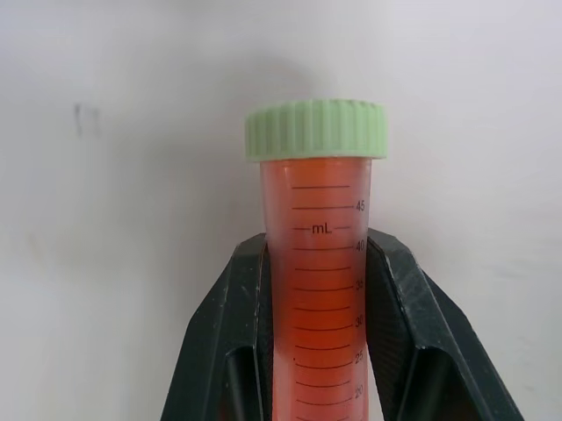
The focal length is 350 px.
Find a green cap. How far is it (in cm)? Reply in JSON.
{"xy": [317, 127], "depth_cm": 7.1}
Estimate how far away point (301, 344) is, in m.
0.08
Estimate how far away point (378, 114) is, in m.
0.07
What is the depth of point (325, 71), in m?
0.12
